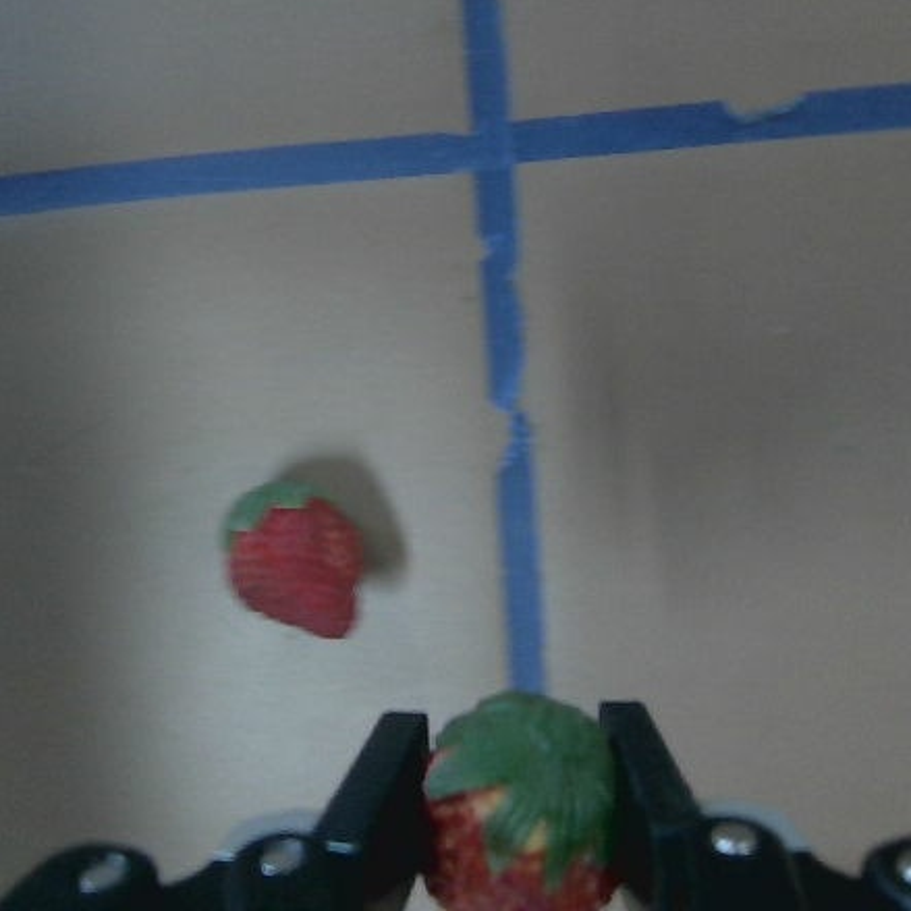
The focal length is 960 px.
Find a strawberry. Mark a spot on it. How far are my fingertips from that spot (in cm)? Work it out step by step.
Where the fingertips would meet: pixel (505, 763), depth ~ 16.0 cm
Strawberry: pixel (293, 548), depth ~ 21.3 cm
Forward = object depth - fingertip depth = 21.3 - 16.0 = 5.3 cm
Right of the fingertips ~ -4.3 cm
Down from the fingertips ~ -2.8 cm
Straight-line distance = sqrt(forward**2 + right**2 + down**2) = sqrt(5.3**2 + (-4.3)**2 + (-2.8)**2) = 7.4 cm
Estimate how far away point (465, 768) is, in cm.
13.8
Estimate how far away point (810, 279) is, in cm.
21.9
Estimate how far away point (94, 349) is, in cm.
24.7
